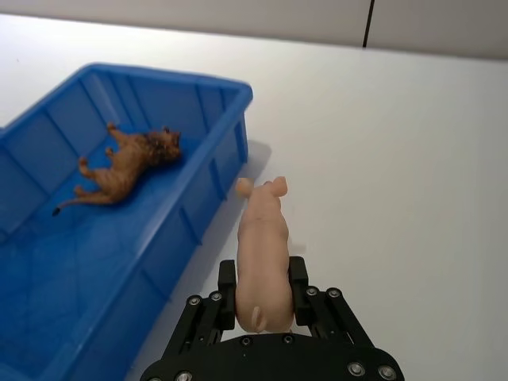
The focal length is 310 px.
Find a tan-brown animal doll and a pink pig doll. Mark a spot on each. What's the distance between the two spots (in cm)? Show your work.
Tan-brown animal doll: at (128, 163), depth ~ 27.0 cm
Pink pig doll: at (264, 255), depth ~ 15.9 cm
Difference in the image plane ~ 12.7 cm
Depth difference = 27.0 - 15.9 = 11.1 cm
Straight-line distance = sqrt(difference in the image plane**2 + depth difference**2) = sqrt(12.7**2 + 11.1**2) = 16.9 cm
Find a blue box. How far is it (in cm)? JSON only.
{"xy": [190, 214], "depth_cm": 21.8}
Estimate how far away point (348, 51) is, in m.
0.409
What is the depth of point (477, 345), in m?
0.184
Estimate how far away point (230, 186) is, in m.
0.278
